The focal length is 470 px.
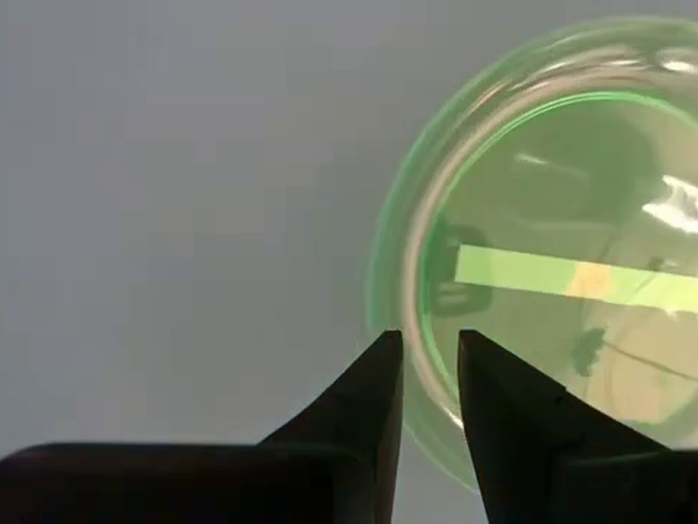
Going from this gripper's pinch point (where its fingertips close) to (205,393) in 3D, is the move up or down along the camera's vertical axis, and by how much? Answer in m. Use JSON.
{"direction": "down", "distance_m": 0.023}

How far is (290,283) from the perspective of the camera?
0.152 meters

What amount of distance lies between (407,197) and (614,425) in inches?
3.88

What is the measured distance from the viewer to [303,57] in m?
0.140

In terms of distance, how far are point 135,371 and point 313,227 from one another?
0.072 metres

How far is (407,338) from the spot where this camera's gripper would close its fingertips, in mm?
47

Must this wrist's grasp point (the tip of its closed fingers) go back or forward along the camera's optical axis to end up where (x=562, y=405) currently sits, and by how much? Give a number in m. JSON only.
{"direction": "back", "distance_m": 0.042}

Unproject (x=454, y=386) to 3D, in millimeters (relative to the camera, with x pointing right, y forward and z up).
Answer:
(37, 160, -43)

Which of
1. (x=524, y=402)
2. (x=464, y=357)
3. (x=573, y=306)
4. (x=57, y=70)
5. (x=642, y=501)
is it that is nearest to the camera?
(x=642, y=501)

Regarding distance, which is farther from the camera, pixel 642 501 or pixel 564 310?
pixel 564 310

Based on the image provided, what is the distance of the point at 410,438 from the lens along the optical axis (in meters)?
0.161

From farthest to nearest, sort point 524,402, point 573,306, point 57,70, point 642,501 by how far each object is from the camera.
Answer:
point 573,306 → point 57,70 → point 524,402 → point 642,501

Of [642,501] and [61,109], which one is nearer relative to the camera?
[642,501]

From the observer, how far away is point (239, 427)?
0.523 ft

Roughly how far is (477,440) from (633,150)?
0.392 ft

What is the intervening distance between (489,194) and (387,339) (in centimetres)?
7.4

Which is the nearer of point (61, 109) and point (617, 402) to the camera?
point (61, 109)

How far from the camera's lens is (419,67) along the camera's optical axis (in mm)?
143

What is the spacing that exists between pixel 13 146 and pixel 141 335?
0.063m

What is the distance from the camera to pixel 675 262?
0.160 meters

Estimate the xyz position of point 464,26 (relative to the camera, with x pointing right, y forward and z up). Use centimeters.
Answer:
(3.6, 14.2, 7.2)

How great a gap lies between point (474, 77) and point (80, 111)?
0.115m

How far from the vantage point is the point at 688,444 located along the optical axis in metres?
0.177

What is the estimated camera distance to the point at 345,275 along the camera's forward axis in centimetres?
15.3

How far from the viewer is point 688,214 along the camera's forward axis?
158 mm

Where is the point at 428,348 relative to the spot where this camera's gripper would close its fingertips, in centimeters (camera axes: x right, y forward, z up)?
(0.8, 4.8, -0.9)

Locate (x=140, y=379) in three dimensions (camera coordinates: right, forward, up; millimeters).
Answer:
(-66, 153, -37)
